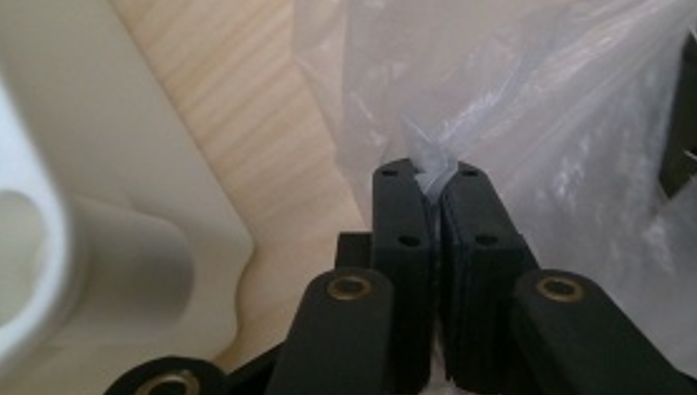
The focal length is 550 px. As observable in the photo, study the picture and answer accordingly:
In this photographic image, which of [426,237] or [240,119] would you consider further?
[240,119]

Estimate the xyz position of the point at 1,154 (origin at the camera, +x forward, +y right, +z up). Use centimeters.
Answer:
(6.5, -3.9, 0.5)

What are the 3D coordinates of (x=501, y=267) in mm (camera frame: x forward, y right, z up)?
(78, 23, -10)

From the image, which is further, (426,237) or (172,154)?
(172,154)

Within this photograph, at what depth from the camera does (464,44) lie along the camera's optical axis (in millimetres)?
124

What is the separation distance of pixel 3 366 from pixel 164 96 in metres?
0.11

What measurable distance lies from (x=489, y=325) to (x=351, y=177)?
0.06m

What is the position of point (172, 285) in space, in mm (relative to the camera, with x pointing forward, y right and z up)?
(77, -24, -12)

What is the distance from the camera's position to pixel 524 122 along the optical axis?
11.0 centimetres

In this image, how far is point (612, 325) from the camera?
64mm

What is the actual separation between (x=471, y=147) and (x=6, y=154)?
8.1 cm

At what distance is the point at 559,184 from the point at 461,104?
2.8cm

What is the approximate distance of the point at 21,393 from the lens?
0.07 m

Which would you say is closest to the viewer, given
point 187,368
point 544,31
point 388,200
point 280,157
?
point 187,368

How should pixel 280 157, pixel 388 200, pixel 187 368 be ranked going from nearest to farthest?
pixel 187 368, pixel 388 200, pixel 280 157

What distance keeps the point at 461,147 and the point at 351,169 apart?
0.100 ft

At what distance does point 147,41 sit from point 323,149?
0.07m

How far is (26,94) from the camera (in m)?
0.07

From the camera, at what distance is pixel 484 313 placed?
0.08 metres

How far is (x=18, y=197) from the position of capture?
0.208ft

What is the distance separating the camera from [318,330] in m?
0.07

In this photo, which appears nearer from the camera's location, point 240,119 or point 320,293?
point 320,293

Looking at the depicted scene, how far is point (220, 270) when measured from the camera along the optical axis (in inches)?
4.86
